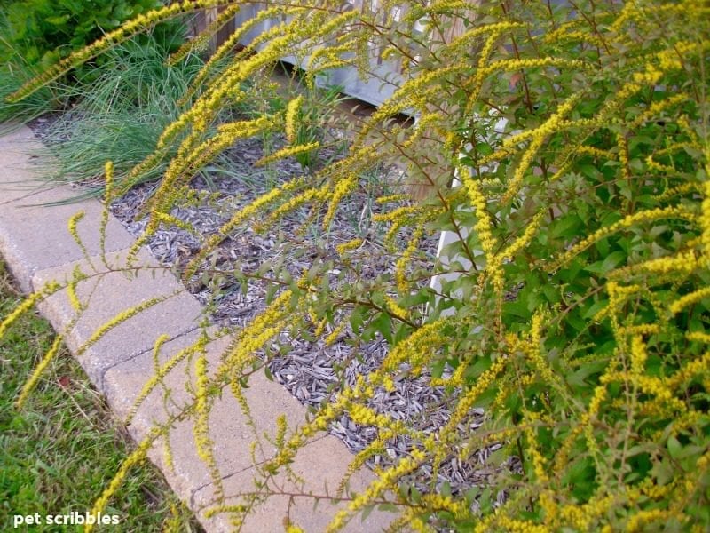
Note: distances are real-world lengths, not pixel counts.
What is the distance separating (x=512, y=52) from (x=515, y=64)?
1.46 feet

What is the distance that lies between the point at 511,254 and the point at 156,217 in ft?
2.62

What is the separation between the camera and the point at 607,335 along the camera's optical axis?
63.2 inches

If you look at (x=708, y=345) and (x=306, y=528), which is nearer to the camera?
(x=708, y=345)

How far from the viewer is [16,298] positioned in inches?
113

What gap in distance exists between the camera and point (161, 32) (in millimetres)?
4465

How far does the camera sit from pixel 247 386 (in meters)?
1.52

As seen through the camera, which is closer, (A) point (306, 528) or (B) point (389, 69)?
(A) point (306, 528)

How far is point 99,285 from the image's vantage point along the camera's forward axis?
2.77 meters

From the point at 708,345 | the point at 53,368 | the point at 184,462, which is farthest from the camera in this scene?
the point at 53,368

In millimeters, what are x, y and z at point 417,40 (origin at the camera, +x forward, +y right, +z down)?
(1684, 162, -583)

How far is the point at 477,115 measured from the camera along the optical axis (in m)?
1.89

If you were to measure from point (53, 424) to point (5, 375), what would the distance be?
1.08 feet

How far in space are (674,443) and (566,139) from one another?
0.81 metres

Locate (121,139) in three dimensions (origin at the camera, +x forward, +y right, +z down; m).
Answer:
(3.72, -1.33, -0.72)

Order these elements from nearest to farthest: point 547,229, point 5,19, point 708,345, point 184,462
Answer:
point 708,345 < point 547,229 < point 184,462 < point 5,19

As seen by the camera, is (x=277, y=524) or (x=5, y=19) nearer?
(x=277, y=524)

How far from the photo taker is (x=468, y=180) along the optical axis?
1.29 metres

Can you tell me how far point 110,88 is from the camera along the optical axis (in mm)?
4109

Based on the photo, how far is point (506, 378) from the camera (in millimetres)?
1374

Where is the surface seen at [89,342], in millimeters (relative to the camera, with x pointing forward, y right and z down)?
(1420, -579, 165)

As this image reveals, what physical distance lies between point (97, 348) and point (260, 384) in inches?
25.3

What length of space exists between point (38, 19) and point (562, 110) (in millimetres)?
4120
